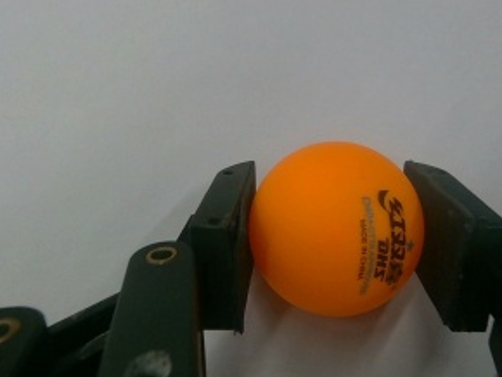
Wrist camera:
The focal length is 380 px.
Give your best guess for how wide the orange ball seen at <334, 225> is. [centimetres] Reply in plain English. To grasp the orange ball seen at <334, 225>, the gripper must open about 3.3 cm.
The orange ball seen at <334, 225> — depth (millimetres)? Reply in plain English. Seen from the camera, the orange ball seen at <334, 225> lies at a depth of 63 mm.
